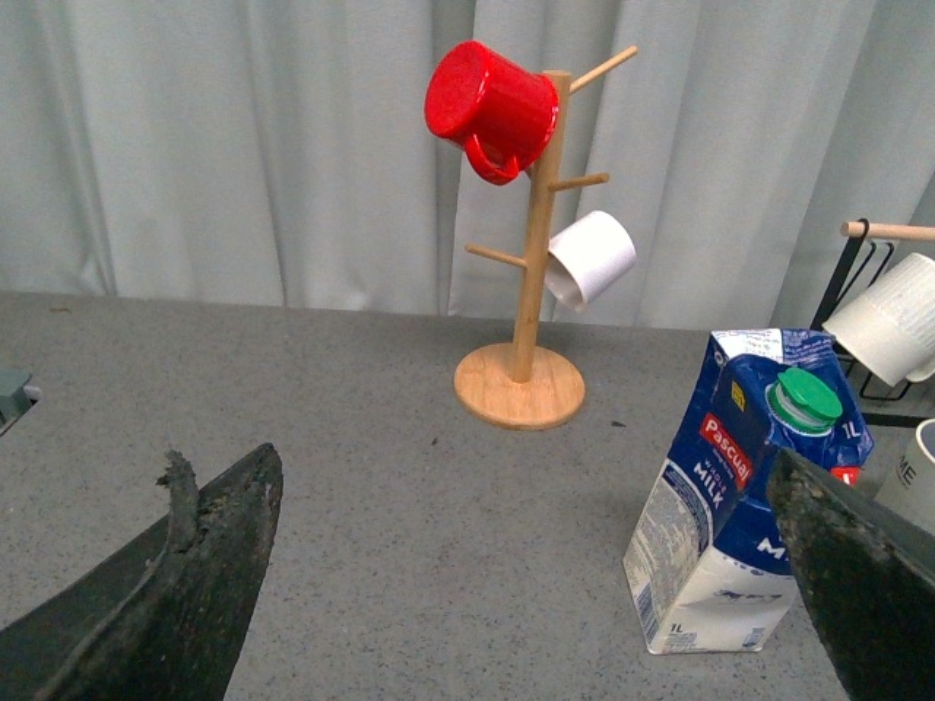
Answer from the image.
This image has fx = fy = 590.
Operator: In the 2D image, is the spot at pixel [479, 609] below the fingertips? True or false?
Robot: True
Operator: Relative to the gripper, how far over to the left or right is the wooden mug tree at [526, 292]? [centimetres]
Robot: 4.4 cm to the right
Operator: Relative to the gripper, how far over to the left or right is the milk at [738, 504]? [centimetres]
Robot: 12.2 cm to the right
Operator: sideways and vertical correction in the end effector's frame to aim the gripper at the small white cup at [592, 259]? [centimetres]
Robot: 9.8 cm to the right / 10.8 cm down
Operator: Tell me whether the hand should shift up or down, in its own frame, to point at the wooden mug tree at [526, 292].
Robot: Down
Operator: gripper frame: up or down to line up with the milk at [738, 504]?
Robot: Down
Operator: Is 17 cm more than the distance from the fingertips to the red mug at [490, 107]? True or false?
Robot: False
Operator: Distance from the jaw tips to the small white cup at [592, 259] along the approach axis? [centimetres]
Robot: 39.3 cm
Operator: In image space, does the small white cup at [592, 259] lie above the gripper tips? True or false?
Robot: True
